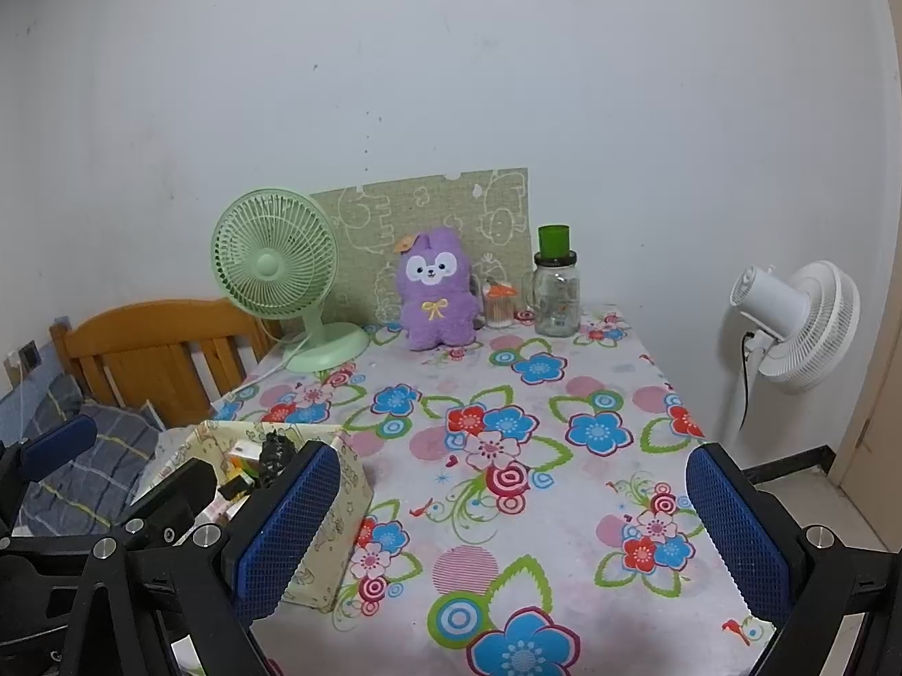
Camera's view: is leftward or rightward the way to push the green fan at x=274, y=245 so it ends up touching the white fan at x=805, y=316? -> Rightward
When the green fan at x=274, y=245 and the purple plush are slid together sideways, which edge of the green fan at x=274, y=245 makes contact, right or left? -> Right
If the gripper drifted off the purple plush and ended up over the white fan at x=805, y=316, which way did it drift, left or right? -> Right
